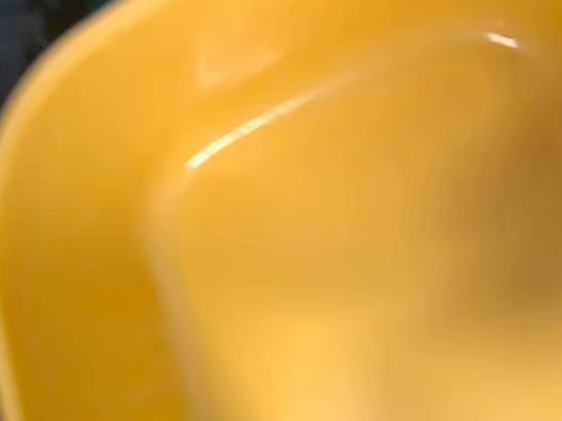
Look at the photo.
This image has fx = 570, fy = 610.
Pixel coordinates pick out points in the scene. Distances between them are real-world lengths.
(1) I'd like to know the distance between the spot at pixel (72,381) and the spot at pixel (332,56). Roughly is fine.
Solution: 110 millimeters.
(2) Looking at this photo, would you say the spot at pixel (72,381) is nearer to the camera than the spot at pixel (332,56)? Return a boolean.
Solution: True
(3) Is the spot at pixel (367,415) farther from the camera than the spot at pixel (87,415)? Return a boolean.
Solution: True
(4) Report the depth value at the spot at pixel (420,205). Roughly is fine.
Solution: 165 millimeters.
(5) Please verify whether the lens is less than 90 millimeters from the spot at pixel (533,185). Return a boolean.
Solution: False
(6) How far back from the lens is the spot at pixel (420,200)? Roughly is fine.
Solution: 165 millimeters.
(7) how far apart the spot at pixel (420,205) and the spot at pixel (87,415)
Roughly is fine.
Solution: 106 millimeters.
